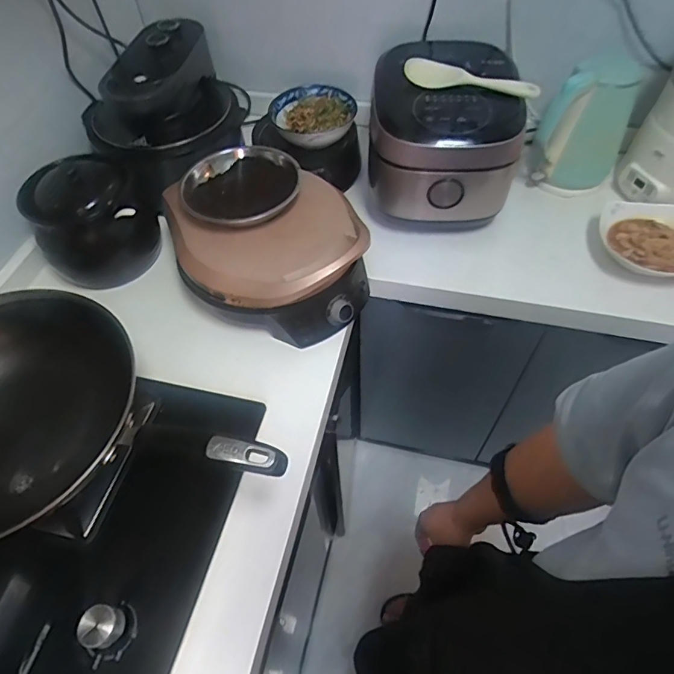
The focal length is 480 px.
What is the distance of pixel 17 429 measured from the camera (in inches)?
23.20

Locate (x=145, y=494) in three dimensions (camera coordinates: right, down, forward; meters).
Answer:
(-0.249, 0.205, 0.618)

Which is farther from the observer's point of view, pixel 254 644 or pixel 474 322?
pixel 474 322

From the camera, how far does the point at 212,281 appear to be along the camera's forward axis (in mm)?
699

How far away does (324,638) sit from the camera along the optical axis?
3.927 feet

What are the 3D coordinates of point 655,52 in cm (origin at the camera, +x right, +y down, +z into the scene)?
(56.4, -50.4, 84.3)

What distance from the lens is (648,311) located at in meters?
0.915

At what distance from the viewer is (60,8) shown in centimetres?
77.1

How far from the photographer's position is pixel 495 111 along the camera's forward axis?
29.85 inches

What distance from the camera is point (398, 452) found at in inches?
57.64

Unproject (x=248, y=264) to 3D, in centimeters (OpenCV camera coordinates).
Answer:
(-13.1, -10.6, 69.9)

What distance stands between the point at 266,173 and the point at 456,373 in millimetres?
636

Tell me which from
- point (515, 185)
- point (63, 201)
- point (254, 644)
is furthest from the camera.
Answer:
point (515, 185)

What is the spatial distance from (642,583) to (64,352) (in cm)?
63.6

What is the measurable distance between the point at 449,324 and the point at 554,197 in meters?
0.318

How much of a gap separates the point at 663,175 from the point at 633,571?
0.835 metres

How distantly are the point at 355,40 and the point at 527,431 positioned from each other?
104.5cm

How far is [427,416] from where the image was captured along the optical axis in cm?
134.2

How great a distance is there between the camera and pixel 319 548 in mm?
1286

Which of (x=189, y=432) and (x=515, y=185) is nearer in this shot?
(x=189, y=432)

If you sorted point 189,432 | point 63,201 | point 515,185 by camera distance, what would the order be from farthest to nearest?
1. point 515,185
2. point 63,201
3. point 189,432

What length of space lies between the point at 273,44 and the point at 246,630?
1302 millimetres
